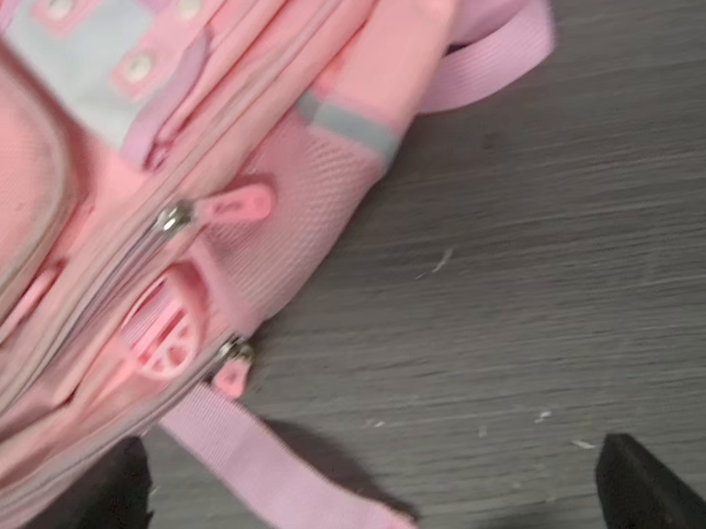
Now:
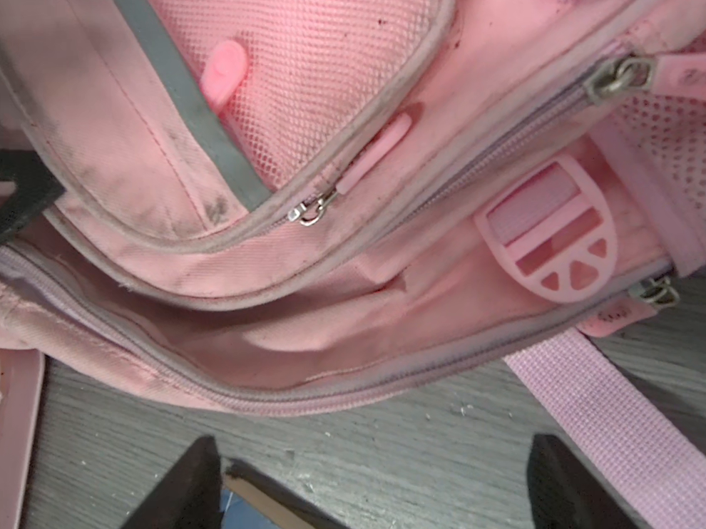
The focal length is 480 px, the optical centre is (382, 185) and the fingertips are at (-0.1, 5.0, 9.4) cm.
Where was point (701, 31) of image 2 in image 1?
[228, 178]
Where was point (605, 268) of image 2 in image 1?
[190, 346]
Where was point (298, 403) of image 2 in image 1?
out of view
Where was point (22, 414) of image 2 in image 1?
out of view
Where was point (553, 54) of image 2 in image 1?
[135, 209]
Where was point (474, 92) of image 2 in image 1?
[94, 243]
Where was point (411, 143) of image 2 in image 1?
[55, 289]
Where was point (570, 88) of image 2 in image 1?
[149, 230]
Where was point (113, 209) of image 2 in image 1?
out of view
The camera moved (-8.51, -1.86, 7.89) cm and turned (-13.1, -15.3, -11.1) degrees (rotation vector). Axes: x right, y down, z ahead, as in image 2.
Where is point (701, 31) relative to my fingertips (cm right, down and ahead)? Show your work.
Same point in image 1: (228, 178)
Lens distortion: small
Corrected for the turn = (228, 178) rotated by (13.1, 15.3, 11.1) degrees = (373, 52)
Parallax in x = 373 - 701 = -328 px
Pixels from centre = 373 - 382 = -9 px
Depth = (focal length * move right - pixels from centre * move ahead) / parallax = (480 * (-8.51) - (-9) * 7.89) / (-328) = (-4084.8 - (-71.01)) / (-328) = -4013.79 / (-328) = 12.2 cm
Right of the camera: about 8.2 cm
Down from the camera: about -3.7 cm
Offset = (right, down, depth) - fingertips = (8.2, -3.7, 12.2) - (-0.1, 5.0, 9.4) = (8.3, -8.7, 2.8) cm
Between the fingers? no
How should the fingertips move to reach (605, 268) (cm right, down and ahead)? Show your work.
Same point in image 1: (190, 346)
Lens distortion: small
Corrected for the turn = (190, 346) rotated by (13.1, 15.3, 11.1) degrees = (318, 200)
Parallax in x = 318 - 605 = -287 px
Pixels from centre = 318 - 382 = -64 px
Depth = (focal length * move right - pixels from centre * move ahead) / parallax = (480 * (-8.51) - (-64) * 7.89) / (-287) = (-4084.8 - (-504.96)) / (-287) = -3579.84 / (-287) = 12.5 cm
Right of the camera: about 5.8 cm
Down from the camera: about 2.0 cm
Offset = (right, down, depth) - fingertips = (5.8, 2.0, 12.5) - (-0.1, 5.0, 9.4) = (5.9, -3.0, 3.1) cm
Between the fingers? no
